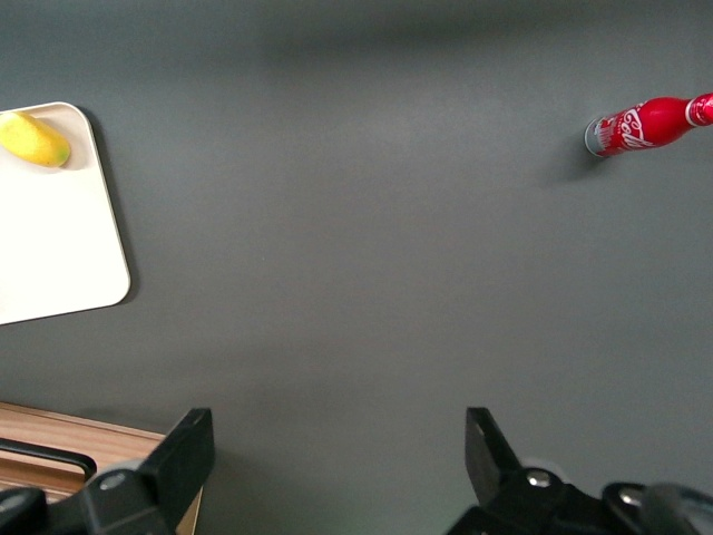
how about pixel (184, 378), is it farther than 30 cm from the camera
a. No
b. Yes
b. Yes
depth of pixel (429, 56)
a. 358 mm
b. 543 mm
b. 543 mm
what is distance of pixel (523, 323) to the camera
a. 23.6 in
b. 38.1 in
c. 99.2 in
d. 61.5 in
a. 23.6 in
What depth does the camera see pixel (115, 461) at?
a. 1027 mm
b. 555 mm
b. 555 mm
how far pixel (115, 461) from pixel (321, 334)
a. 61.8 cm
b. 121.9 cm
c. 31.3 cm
c. 31.3 cm
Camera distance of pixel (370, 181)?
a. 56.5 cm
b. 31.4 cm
a. 56.5 cm
